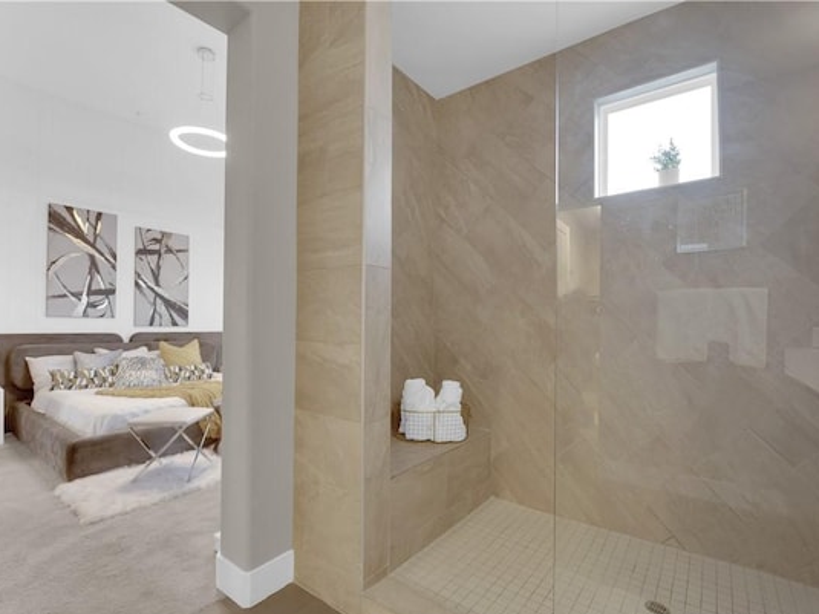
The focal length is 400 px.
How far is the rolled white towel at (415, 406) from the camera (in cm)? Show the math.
Edges: (420, 378), (415, 440)
True size ≈ 38.2 cm
Size in pixels = √((420 - 415)² + (440 - 378)²) = 62 px
Depth = focal length × true size / size in pixels = 400 × 38.2 / 62 = 246.5 cm
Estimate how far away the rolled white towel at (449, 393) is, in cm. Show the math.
Edges: (449, 379), (449, 410)
True size ≈ 19.0 cm
Size in pixels = 410 - 379 = 31 px
Depth = focal length × true size / size in pixels = 400 × 19.0 / 31 = 245.2 cm
